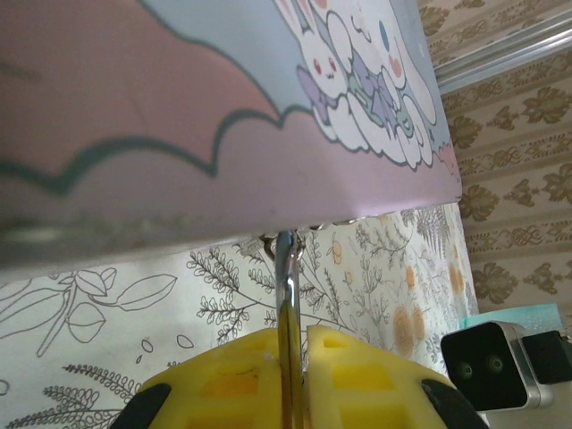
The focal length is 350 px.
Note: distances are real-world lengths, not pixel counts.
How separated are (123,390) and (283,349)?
4.9 centimetres

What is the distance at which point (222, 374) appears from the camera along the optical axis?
72 mm

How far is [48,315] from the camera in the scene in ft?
0.269

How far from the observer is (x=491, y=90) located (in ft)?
2.101

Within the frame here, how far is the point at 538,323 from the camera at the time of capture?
14.55 inches

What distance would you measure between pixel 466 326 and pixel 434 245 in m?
0.115

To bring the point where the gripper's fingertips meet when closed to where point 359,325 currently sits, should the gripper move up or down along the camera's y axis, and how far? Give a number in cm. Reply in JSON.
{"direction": "down", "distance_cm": 3.2}

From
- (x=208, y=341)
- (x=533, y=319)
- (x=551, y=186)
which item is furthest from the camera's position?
(x=551, y=186)

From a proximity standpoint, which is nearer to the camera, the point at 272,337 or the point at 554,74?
the point at 272,337

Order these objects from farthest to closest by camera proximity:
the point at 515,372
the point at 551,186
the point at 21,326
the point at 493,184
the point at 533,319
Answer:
the point at 493,184
the point at 551,186
the point at 533,319
the point at 515,372
the point at 21,326

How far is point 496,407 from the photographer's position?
173 mm

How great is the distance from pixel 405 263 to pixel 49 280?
0.269 meters

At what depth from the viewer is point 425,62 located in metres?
0.143

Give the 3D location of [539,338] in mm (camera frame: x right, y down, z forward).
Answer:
(127, 62, 174)

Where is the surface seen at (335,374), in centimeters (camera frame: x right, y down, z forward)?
(0.9, 3.2, 7.0)

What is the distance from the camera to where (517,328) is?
18.5cm

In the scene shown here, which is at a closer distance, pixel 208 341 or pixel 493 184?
pixel 208 341

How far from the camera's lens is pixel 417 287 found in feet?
1.030

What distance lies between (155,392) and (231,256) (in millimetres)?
75

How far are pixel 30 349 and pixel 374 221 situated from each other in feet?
0.735

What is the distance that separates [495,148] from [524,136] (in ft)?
0.152

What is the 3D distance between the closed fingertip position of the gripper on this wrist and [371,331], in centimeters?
14.2

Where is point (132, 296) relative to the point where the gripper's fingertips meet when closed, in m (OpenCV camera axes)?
(-0.047, -0.011, 0.006)

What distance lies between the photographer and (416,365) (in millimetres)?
69

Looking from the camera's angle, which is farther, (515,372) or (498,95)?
(498,95)

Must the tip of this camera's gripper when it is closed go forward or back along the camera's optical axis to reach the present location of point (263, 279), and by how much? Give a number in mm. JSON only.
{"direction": "forward", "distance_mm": 54}

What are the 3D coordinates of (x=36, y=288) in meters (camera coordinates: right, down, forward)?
(-0.060, 0.017, 0.081)
